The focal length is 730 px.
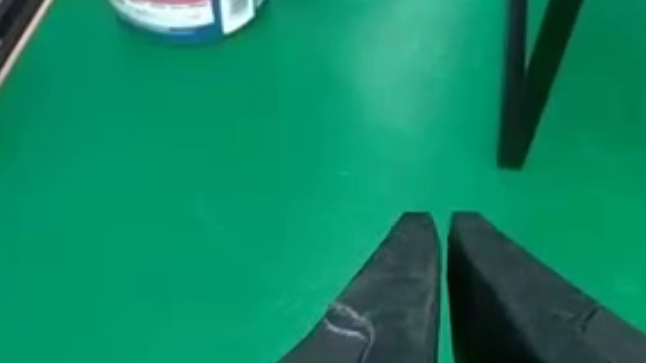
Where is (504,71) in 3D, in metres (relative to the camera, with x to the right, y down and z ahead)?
(0.090, -0.054, 0.353)

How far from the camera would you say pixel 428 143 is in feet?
1.08

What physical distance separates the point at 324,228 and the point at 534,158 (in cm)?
10.0

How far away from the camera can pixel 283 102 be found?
0.34m

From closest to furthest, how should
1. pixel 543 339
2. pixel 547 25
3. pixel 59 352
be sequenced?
pixel 543 339
pixel 547 25
pixel 59 352

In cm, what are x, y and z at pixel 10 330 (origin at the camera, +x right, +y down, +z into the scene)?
(-11.6, 5.5, 28.8)

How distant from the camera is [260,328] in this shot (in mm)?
286

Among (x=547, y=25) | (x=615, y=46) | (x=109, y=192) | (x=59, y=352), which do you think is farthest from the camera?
(x=615, y=46)

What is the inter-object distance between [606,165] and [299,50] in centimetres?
15.6

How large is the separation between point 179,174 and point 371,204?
0.08m

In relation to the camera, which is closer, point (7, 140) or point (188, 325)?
point (188, 325)

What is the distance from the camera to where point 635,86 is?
1.137ft

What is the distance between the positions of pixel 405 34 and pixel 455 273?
0.29 metres

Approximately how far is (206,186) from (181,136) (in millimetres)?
30

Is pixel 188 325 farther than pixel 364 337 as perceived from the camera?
Yes

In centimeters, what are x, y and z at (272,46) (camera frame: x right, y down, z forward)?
(-2.5, -6.8, 36.4)

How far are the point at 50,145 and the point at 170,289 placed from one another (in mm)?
92

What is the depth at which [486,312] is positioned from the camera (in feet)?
0.26

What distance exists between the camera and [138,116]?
1.121ft

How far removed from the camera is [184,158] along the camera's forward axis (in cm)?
32.9

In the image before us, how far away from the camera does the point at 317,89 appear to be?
0.35 m

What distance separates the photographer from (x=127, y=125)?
34.0 centimetres

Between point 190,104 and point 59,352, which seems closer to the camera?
point 59,352
